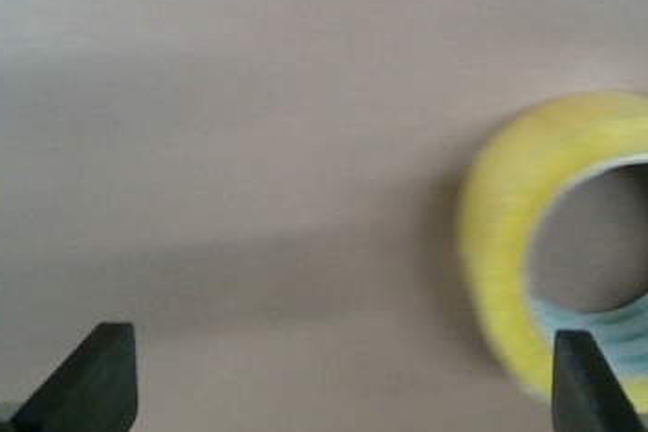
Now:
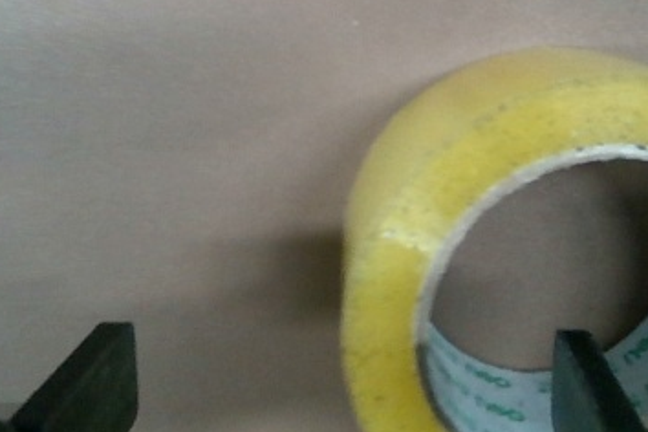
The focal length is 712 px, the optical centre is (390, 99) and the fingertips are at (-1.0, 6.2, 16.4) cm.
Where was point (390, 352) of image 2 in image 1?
[503, 306]
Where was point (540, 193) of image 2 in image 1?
[595, 185]
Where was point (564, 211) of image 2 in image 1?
[608, 199]
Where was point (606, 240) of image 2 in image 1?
[636, 216]
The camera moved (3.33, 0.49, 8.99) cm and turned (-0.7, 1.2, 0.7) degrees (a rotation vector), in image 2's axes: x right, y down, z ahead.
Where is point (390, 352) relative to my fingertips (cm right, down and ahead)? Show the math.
Match in image 1: (503, 306)
Lens distortion: small
With the camera's turn undone = (503, 306) rotated by (0.7, -1.2, -0.7) degrees = (490, 295)
Disparity in x = 490 - 390 = 100 px
Pixels from centre = 490 - 390 = 100 px
Depth = (focal length × move right - pixels from centre × move ahead) / disparity = (712 × 3.33 - 100 × 8.99) / 100 = (2370.96 - 899) / 100 = 1471.96 / 100 = 14.7 cm
Right of the camera = (x - centre x) × depth / focal length = (390 - 390) × 14.7 / 712 = 0.0 cm
Down from the camera = (y - centre y) × depth / focal length = (352 - 99) × 14.7 / 712 = 5.2 cm
Offset = (right, down, depth) - fingertips = (0.0, 5.2, 14.7) - (-1.0, 6.2, 16.4) = (1.0, -1.0, -1.7) cm
Between the fingers? maybe
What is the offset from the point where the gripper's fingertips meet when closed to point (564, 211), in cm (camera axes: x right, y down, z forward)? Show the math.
Match in image 1: (608, 199)
Lens distortion: small
With the camera's turn undone = (608, 199) rotated by (0.7, -1.2, -0.7) degrees = (593, 187)
Disparity in x = 593 - 564 = 29 px
Pixels from centre = 593 - 390 = 203 px
Depth = (focal length × move right - pixels from centre × move ahead) / disparity = (712 × 3.33 - 203 × 8.99) / 29 = (2370.96 - 1824.97) / 29 = 545.99 / 29 = 18.8 cm
Right of the camera = (x - centre x) × depth / focal length = (564 - 390) × 18.8 / 712 = 4.6 cm
Down from the camera = (y - centre y) × depth / focal length = (211 - 99) × 18.8 / 712 = 3.0 cm
Offset = (right, down, depth) - fingertips = (4.6, 3.0, 18.8) - (-1.0, 6.2, 16.4) = (5.6, -3.2, 2.4) cm
Between the fingers? no
